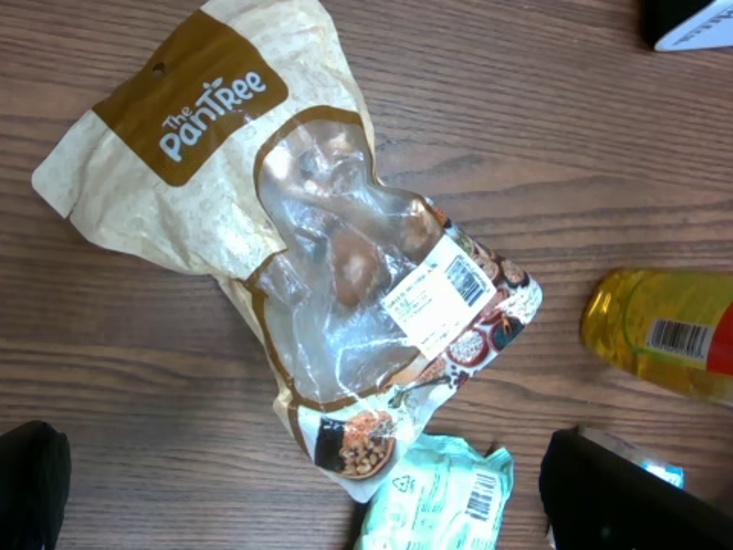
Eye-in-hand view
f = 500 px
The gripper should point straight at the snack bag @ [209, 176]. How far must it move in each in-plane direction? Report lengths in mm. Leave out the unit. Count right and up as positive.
[-36, 20]
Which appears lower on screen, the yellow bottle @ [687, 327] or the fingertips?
the fingertips
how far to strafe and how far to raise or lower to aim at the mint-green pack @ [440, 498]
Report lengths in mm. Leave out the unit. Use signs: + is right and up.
[73, -147]
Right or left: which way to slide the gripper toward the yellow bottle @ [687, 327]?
right
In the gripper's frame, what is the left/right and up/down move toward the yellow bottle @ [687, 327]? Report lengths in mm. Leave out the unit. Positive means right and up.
[180, -50]
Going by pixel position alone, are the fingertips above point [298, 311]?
no
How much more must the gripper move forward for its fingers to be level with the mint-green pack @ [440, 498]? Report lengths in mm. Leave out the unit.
110
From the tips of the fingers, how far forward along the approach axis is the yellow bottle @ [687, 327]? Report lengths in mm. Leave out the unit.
124
